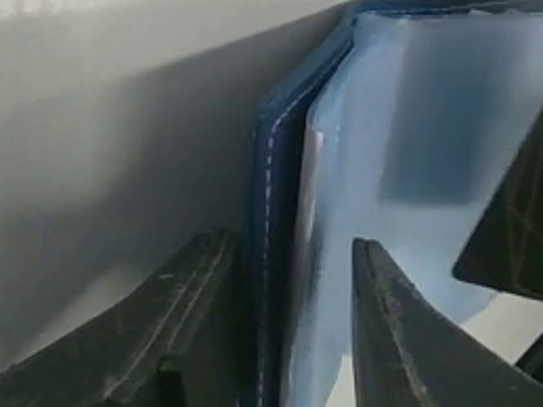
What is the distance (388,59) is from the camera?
17.5cm

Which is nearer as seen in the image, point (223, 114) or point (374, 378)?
point (374, 378)

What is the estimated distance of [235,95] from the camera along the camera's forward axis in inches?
6.47

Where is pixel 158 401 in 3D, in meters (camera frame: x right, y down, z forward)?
(-0.012, 0.020, 0.087)

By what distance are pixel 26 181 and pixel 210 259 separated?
0.031m

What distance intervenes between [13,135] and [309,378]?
0.259 feet

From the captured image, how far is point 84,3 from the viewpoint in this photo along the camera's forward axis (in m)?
0.127

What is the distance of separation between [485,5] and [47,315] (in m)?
0.137

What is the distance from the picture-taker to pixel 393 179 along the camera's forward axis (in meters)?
0.197

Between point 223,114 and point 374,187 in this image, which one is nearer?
point 223,114

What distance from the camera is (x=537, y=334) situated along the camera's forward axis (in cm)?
44.5

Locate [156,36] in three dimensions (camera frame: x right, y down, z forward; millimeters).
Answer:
(-20, -29, 142)

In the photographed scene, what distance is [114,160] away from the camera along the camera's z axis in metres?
0.144

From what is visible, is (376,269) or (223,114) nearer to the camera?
(376,269)

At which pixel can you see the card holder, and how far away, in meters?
(286,170), 0.142 meters

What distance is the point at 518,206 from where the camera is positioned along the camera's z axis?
0.648 feet

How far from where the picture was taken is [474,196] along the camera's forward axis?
0.763 ft
